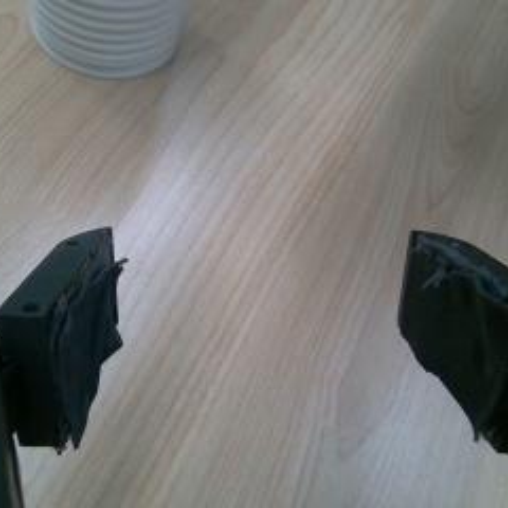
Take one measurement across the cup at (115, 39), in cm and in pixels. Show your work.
Actual span: about 6.5 cm
Opposite edges: (37, 39), (178, 39)
Span in the image = 178 - 37 = 141 px
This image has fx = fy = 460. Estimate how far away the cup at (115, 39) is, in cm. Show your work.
Distance from the camera = focal length * actual span / span in the image = 460 * 6.5 / 141 = 21.2 cm
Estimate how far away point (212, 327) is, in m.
0.175
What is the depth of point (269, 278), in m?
0.189
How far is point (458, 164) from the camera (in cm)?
24.0
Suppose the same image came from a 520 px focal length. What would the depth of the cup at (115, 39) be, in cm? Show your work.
Distance from the camera = focal length * actual span / span in the image = 520 * 6.5 / 141 = 24.0 cm
